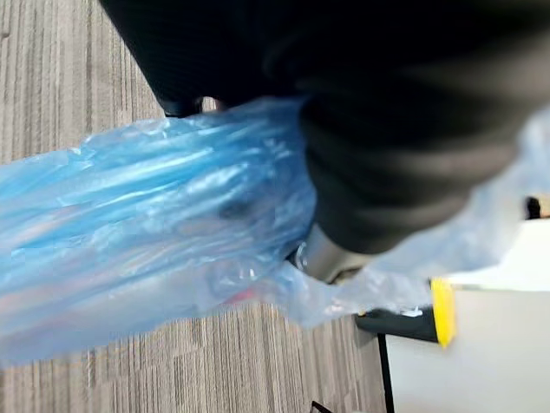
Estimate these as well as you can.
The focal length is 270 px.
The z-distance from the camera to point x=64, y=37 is 54.9 cm.
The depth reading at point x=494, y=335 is 131.3 cm.
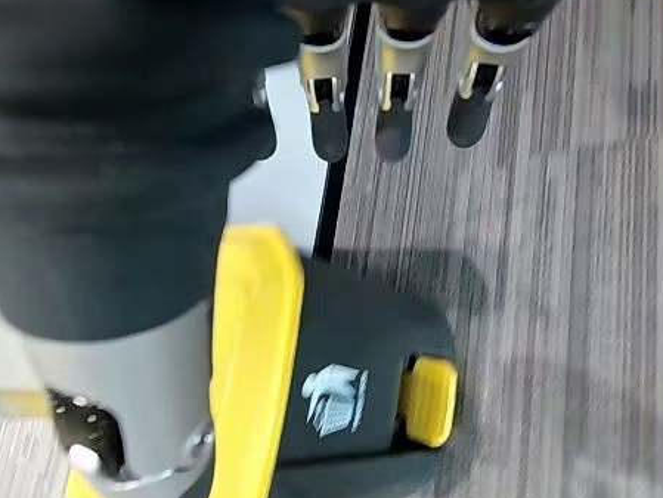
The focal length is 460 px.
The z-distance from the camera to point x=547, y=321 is 63.7 cm.
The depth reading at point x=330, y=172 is 93.8 cm.
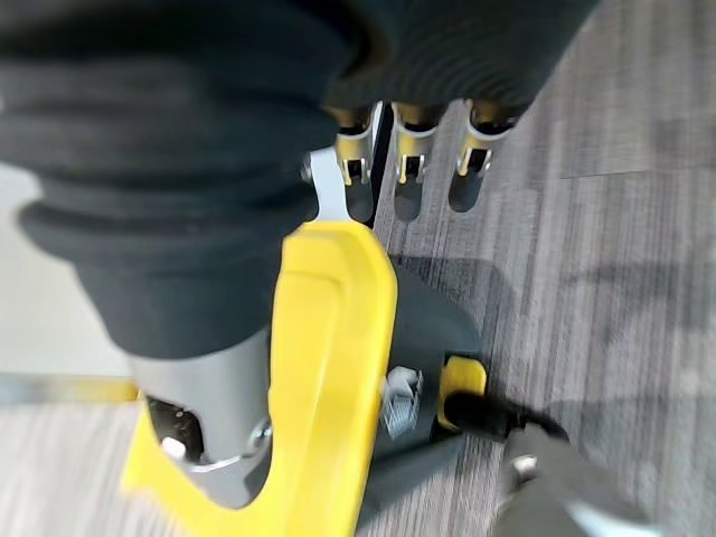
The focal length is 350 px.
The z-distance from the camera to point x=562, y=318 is 56.3 cm.
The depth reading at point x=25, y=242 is 34.8 cm.
